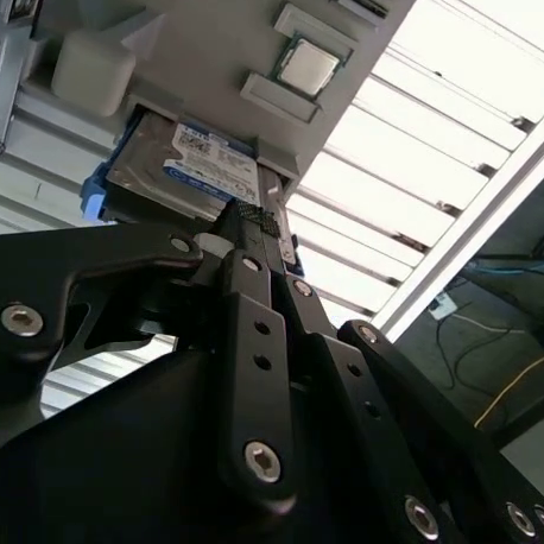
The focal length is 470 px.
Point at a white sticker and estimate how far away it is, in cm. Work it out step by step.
Location: (215, 169)
Edge pixels: (174, 147), (257, 186)
Apparent size = √((257 − 174)² + (186 − 147)²) = 92 px
Real size ≈ 5.6 cm
Distance = focal length × real size ÷ apparent size = 470 × 5.6 ÷ 92 = 28.6 cm
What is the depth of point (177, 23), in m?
0.313
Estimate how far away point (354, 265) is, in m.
0.420
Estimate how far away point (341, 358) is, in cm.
9.6
